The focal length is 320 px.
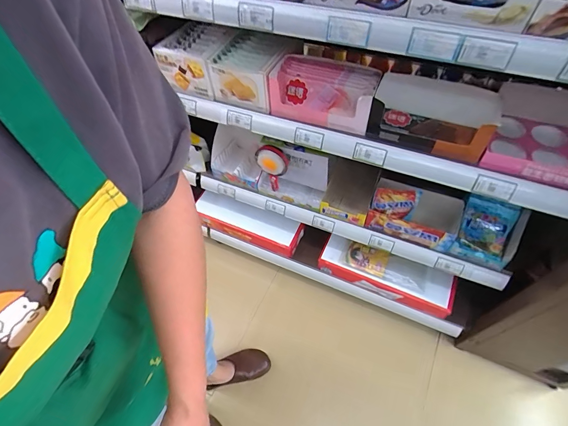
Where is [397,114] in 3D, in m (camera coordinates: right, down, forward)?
(0.226, -0.197, 0.636)

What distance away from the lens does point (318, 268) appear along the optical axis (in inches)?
40.97

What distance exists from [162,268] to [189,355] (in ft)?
0.312

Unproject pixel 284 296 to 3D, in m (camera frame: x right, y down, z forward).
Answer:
(0.003, 0.310, 1.178)

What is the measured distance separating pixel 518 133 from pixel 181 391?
67.5cm

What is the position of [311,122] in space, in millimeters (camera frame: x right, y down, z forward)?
(57, -187, 654)

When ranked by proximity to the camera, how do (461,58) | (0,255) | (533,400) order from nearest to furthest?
(0,255), (461,58), (533,400)

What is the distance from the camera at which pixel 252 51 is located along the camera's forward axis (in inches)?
27.05

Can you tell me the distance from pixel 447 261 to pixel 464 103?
0.382 metres

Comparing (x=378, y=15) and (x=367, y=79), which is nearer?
(x=378, y=15)

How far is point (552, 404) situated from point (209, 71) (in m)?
1.270

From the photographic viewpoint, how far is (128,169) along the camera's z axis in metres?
0.201

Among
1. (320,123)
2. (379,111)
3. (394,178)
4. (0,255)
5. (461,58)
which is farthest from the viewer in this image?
(394,178)

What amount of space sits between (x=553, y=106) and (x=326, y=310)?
2.803 feet

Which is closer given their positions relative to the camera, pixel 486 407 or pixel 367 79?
pixel 367 79

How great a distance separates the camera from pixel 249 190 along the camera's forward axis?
93.8cm

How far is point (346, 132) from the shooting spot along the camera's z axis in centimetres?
63.8

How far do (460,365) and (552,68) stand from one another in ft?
3.025

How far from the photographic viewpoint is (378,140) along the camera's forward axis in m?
0.620

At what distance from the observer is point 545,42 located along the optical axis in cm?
39.1

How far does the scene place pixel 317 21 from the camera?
48.3 centimetres

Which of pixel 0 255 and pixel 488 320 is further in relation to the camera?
pixel 488 320

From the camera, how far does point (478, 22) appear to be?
0.411 metres
